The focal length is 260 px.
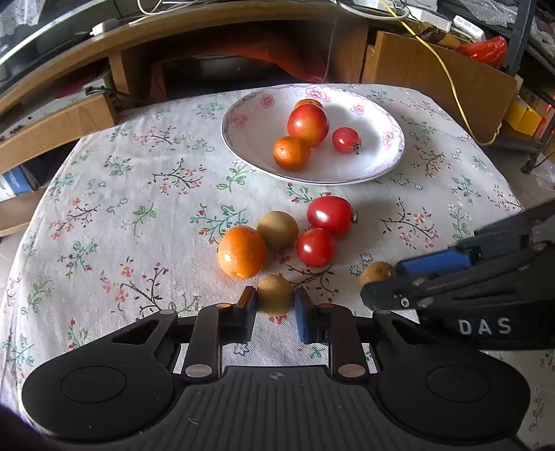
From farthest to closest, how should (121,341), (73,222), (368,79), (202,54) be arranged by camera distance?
(368,79), (202,54), (73,222), (121,341)

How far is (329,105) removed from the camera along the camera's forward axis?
0.941 feet

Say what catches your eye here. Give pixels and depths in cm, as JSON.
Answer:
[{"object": "small brown fruit", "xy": [275, 294], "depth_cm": 14.5}, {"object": "wooden TV stand", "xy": [69, 118], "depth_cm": 26.4}, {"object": "white floral plate", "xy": [250, 139], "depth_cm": 24.9}, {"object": "flowered tablecloth", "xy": [121, 208], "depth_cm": 21.0}]

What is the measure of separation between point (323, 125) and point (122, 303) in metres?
0.230

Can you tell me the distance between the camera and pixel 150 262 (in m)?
0.182

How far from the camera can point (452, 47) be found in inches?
11.43

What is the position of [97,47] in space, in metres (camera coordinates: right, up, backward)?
(-0.237, 0.248, -0.212)

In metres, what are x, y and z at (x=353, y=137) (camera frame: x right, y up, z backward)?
(0.073, 0.093, -0.228)

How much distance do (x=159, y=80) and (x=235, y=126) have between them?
0.765ft

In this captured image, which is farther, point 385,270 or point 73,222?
point 73,222

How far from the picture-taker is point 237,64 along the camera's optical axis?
1.267ft

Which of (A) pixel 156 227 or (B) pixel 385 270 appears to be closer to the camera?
(B) pixel 385 270

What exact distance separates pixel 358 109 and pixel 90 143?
359 millimetres

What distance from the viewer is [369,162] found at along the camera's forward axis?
23.4 centimetres

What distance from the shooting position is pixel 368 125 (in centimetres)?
26.5

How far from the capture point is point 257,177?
235 millimetres

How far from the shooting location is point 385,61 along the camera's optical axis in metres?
0.330

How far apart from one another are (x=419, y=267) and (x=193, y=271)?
0.157m
